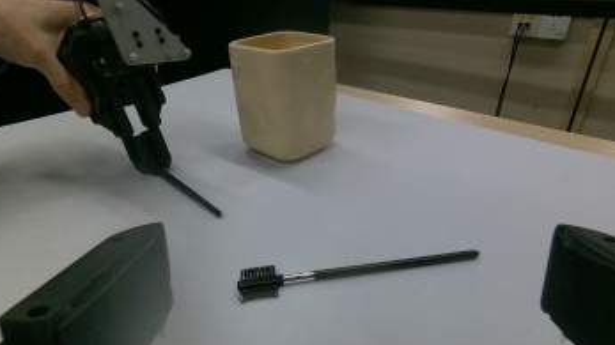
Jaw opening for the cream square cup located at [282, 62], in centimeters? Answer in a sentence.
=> The cream square cup located at [282, 62] is roughly 10.0 centimeters across.
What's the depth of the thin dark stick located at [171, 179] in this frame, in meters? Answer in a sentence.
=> The thin dark stick located at [171, 179] has a depth from the camera of 0.366 meters.
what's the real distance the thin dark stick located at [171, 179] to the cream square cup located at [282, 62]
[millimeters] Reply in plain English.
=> Straight-line distance, the thin dark stick located at [171, 179] to the cream square cup located at [282, 62]: 151 millimeters.
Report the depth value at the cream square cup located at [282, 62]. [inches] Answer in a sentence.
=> The cream square cup located at [282, 62] is at a depth of 13.1 inches.
